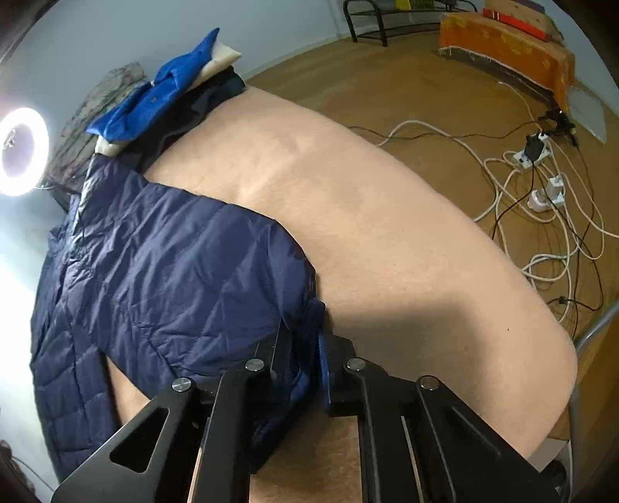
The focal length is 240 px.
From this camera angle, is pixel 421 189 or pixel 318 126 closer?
pixel 421 189

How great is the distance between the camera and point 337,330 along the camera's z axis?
11.9 centimetres

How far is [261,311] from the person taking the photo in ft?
0.412

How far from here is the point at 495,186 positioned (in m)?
0.431

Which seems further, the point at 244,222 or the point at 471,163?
the point at 471,163

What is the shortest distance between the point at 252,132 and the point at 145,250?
0.169 metres

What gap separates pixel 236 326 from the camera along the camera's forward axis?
12.6 cm

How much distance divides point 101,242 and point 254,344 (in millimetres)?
254

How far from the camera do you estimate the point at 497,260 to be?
105mm

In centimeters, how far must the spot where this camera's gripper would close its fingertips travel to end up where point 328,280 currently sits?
2.7

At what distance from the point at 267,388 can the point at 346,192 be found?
5.13 inches

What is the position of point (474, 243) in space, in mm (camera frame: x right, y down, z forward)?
(100, -8, 114)

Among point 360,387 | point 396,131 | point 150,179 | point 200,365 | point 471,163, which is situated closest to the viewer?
point 360,387

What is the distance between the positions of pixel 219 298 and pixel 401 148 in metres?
0.622

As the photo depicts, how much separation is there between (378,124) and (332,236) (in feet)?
2.205

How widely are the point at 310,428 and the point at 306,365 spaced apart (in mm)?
36

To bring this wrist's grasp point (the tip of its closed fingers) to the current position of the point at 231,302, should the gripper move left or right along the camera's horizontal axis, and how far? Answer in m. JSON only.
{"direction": "left", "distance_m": 0.044}

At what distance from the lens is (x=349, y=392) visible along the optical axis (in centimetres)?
6.8

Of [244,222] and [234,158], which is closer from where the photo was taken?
[244,222]

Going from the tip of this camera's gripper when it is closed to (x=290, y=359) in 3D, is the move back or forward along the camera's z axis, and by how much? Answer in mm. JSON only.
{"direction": "back", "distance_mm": 46}

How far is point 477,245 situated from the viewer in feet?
0.370

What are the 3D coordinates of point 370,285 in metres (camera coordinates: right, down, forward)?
(0.036, 0.015, 0.124)

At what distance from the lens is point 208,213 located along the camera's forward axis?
18.0cm

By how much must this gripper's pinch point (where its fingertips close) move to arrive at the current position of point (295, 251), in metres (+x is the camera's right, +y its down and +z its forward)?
(-0.006, -0.040, 0.005)

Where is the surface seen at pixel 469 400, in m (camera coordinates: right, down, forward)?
(0.081, 0.070, 0.079)

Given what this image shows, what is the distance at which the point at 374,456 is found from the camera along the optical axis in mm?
39

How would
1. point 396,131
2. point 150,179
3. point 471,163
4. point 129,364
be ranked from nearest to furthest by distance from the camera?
point 129,364
point 150,179
point 471,163
point 396,131
